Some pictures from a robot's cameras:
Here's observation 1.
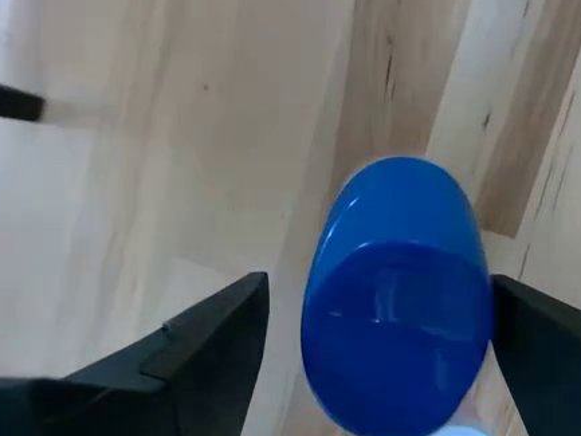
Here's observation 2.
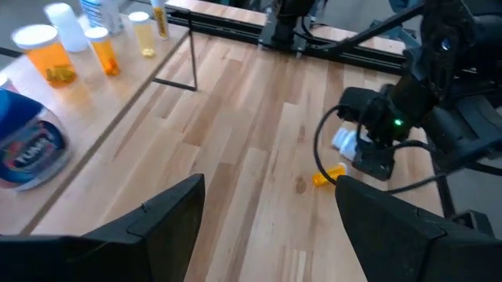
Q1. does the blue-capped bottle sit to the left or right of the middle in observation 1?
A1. Right

